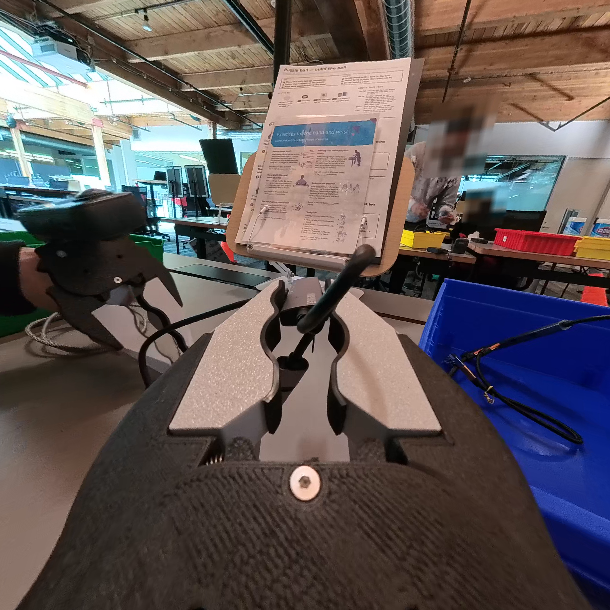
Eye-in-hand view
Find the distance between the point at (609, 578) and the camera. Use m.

Somewhere near 0.123 m.

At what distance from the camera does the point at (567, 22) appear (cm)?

334.0 cm.

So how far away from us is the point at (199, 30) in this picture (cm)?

Looks like 414.4 cm.

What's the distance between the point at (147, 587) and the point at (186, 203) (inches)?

Straight line: 179.6 in.

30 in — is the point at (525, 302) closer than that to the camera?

yes

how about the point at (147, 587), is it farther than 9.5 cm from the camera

no

